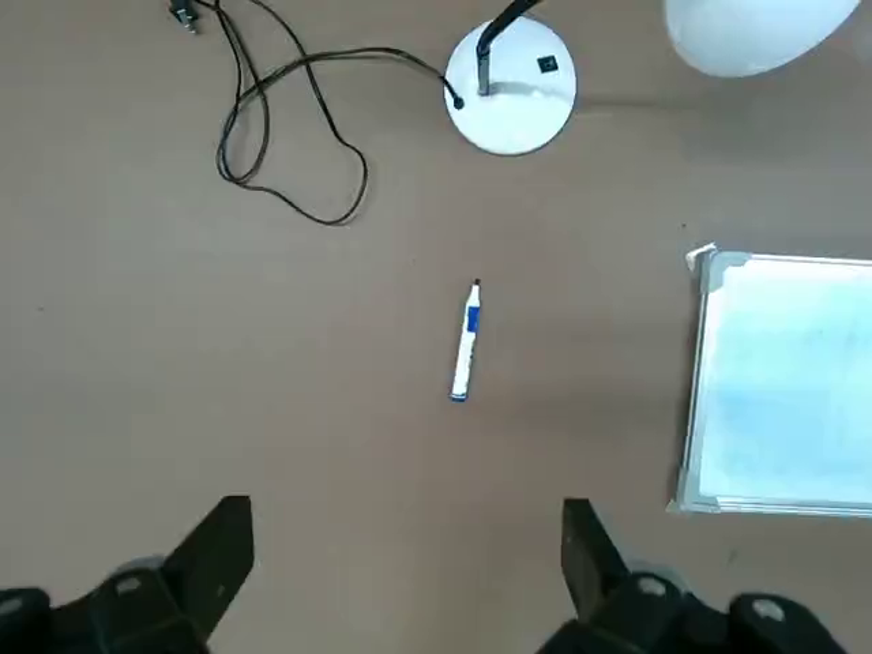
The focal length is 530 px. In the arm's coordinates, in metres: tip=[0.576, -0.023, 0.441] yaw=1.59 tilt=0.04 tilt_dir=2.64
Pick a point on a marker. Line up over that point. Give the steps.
Marker: at (473, 303)
Where the gripper would land: (429, 345)
Offset right in the image ≈ 0.049 m
Offset up in the image ≈ 0.047 m
Image right, in the arm's axes = (cos(yaw), sin(yaw)) = (cos(1.59), sin(1.59)) = (-0.019, 1.000)
Image up, in the arm's axes = (-sin(yaw), cos(yaw)) = (-1.000, -0.019)
Move = offset right × image right + offset up × image up = 0.049 × (-0.019, 1.000) + 0.047 × (-1.000, -0.019) = (-0.048, 0.048) m
New position = tip + move = (0.576, -0.023) + (-0.048, 0.048) = (0.528, 0.025) m
Length of the move = √((-0.048)² + 0.048²) = 0.068 m
Lined up before the move (within 0.02 m)? 0.068 ≥ 0.02, so no
